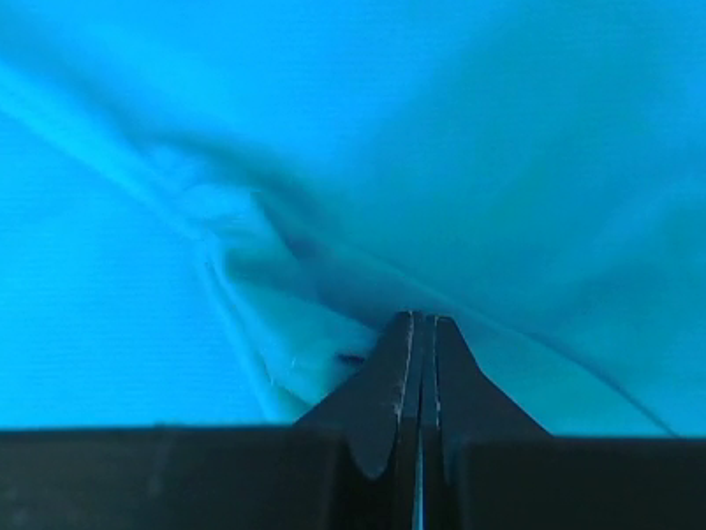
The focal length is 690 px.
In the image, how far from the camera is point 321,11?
0.150 m

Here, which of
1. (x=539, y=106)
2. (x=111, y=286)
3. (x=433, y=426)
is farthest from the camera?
(x=111, y=286)

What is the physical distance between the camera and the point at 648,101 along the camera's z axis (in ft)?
0.470

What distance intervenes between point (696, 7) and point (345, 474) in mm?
140

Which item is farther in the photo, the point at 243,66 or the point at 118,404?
the point at 118,404

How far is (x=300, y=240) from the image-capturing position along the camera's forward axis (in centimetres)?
15.8

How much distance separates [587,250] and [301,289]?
0.213ft

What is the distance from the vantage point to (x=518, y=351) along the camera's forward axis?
0.511 ft

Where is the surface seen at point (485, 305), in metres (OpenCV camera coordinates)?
(0.030, 0.009, 0.157)

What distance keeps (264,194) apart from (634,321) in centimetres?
8.8

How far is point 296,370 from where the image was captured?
0.153 metres

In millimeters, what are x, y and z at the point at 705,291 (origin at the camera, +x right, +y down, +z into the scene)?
(80, 6, 148)

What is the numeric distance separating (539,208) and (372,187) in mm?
38

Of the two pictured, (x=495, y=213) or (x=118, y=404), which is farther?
(x=118, y=404)

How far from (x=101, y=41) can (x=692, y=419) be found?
0.522 ft

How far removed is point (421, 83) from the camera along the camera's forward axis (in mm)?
150

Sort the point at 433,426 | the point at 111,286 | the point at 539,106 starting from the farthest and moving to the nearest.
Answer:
the point at 111,286 > the point at 539,106 > the point at 433,426

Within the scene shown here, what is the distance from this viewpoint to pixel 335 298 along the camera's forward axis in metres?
0.160

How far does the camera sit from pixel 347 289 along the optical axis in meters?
0.159

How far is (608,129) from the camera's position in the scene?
0.145 meters

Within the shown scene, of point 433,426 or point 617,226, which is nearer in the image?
point 433,426

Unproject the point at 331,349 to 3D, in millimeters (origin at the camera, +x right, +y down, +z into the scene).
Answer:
(-4, 18, 152)
